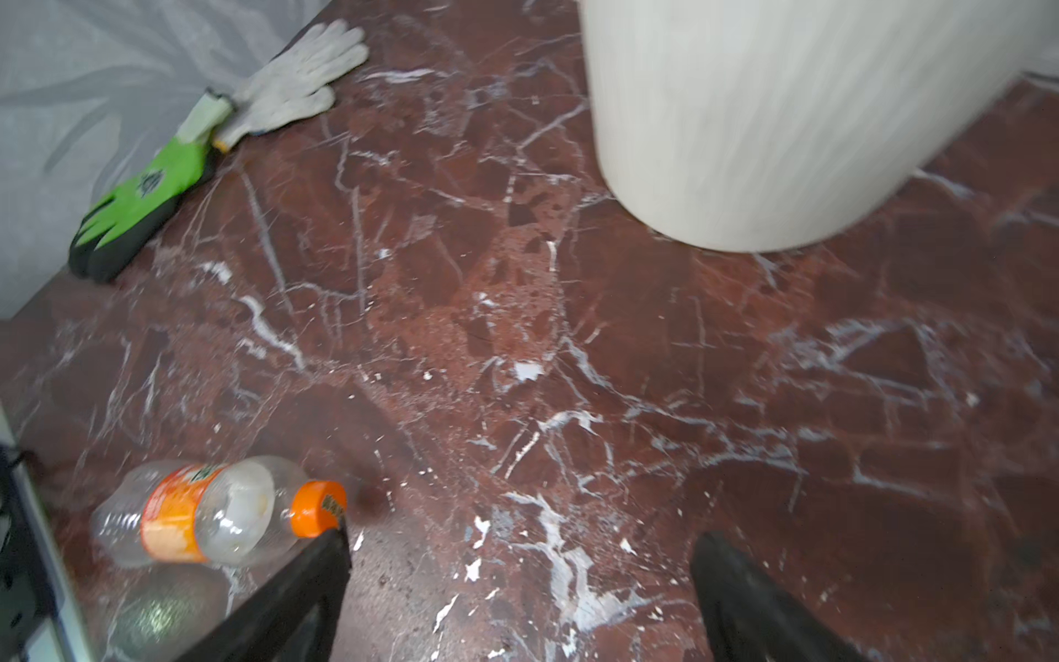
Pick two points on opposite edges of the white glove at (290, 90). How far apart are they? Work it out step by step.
Actual size ≈ 21.9 cm
Edge pixels: (219, 149), (363, 32)
Size in the image = √((363 − 219)² + (149 − 32)²) = 186 px
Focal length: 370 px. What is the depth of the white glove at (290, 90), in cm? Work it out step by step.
Distance from the camera = focal length × actual size / size in the image = 370 × 21.9 / 186 = 43.6 cm
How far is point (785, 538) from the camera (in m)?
0.20
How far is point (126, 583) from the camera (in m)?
0.28
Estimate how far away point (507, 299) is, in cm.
29.2
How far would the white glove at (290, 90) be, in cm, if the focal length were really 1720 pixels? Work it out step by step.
Distance from the camera = focal length × actual size / size in the image = 1720 × 21.9 / 186 = 202.5 cm
